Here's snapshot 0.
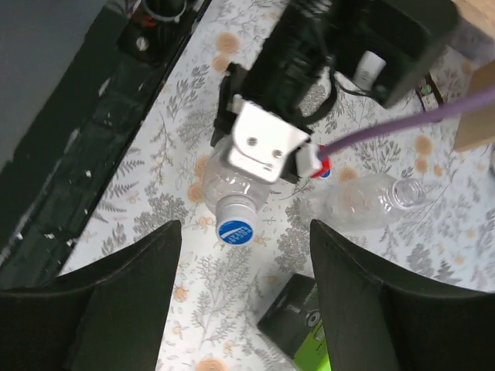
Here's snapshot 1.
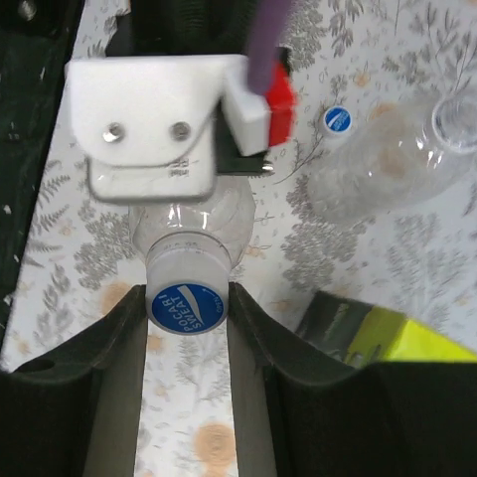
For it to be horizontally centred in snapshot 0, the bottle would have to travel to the left.
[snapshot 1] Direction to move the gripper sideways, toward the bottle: right.
